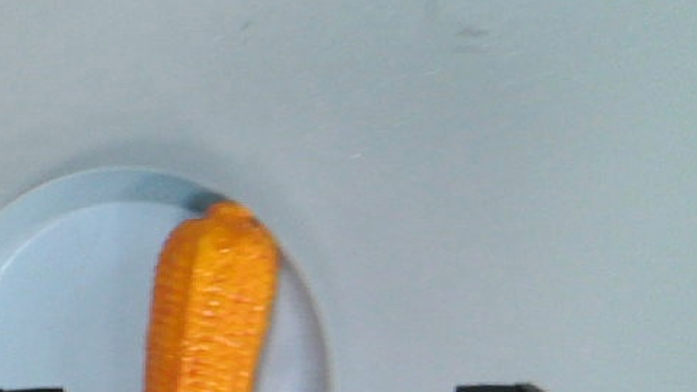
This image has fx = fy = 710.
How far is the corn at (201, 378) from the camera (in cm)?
27.6
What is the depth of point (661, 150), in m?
0.275
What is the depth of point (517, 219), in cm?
28.5
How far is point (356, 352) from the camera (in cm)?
29.6
